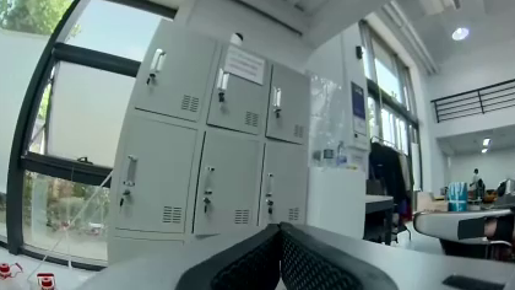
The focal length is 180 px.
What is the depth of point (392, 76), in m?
3.926
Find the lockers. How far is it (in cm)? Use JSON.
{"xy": [212, 151], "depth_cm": 75.1}
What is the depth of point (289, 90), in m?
1.033
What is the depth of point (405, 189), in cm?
206.6
